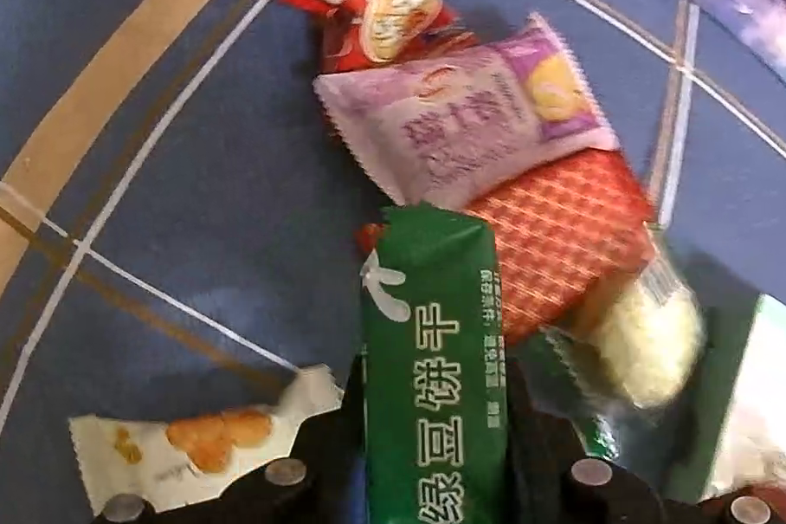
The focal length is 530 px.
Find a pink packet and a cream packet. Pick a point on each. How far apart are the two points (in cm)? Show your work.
Pink packet: pixel (440, 132), depth ~ 16.5 cm
Cream packet: pixel (175, 464), depth ~ 13.0 cm
Gap in the image plane ~ 12.4 cm
Depth gap = 16.5 - 13.0 = 3.5 cm
Total distance = sqrt(gap in the image plane**2 + depth gap**2) = sqrt(12.4**2 + 3.5**2) = 12.9 cm
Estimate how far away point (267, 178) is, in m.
0.178
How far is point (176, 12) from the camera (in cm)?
18.4
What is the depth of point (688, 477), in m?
0.177
